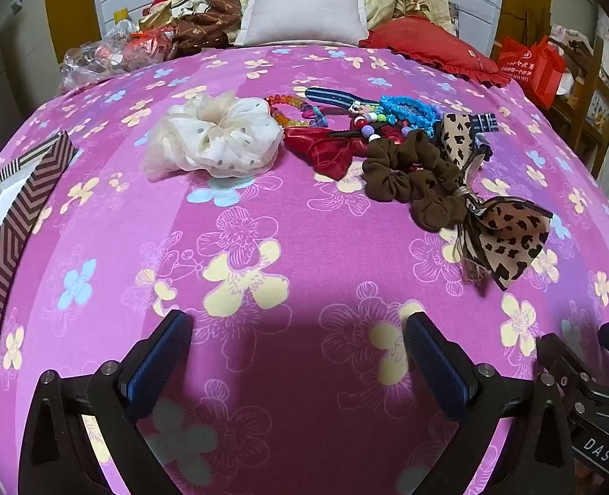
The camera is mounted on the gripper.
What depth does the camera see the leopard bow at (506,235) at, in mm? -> Depth: 108 mm.
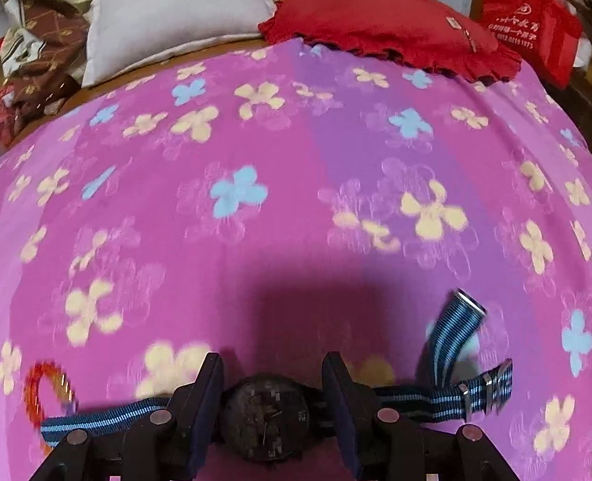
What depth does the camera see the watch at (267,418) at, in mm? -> Depth: 96 mm.
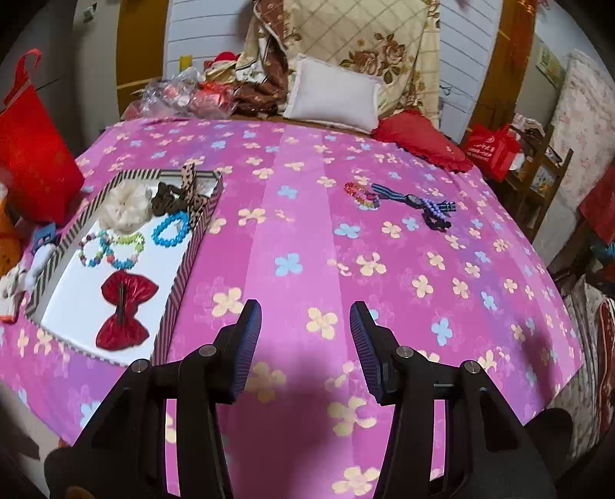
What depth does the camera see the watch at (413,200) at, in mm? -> Depth: 465 mm.
